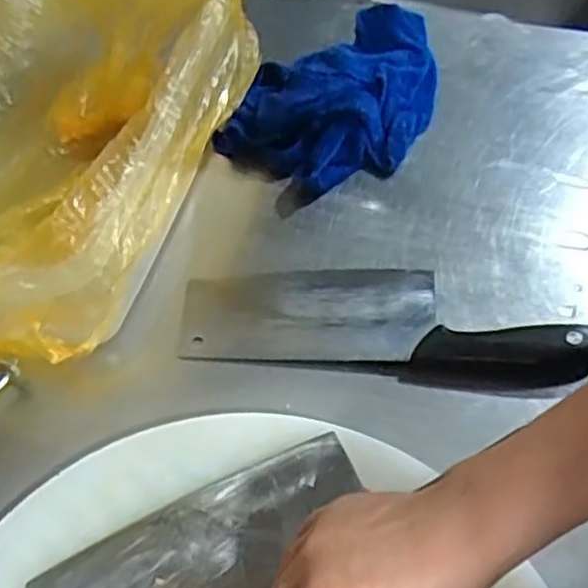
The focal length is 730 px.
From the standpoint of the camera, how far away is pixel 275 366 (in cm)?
50.7

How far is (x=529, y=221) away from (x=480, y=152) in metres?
0.080

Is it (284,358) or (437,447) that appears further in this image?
(284,358)

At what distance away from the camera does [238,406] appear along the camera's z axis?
493 mm

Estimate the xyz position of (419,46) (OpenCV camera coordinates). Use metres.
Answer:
(0.109, -0.214, 0.657)

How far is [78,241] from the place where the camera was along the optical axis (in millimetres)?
426

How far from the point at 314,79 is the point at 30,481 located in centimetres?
37.5

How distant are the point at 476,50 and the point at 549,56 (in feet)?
0.215

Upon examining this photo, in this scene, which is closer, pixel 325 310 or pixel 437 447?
pixel 437 447

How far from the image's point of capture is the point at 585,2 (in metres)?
1.346

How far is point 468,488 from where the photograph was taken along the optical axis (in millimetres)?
325

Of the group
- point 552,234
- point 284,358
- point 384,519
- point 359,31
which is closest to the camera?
point 384,519

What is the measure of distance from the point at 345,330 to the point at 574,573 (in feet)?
0.683

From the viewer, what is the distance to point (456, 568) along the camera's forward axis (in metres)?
0.312

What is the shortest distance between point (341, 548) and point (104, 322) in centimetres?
24.7

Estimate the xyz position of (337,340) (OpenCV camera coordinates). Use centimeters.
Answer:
(3.0, 3.4, 51.5)

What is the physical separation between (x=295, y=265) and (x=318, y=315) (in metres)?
0.048

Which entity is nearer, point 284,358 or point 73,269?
point 73,269

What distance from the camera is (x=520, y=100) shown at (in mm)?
659

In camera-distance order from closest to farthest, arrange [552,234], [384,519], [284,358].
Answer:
[384,519] → [284,358] → [552,234]

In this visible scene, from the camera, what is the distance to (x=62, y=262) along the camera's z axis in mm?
426

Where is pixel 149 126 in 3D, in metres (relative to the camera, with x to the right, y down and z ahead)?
(-0.095, -0.109, 0.485)

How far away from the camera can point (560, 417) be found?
33.2cm
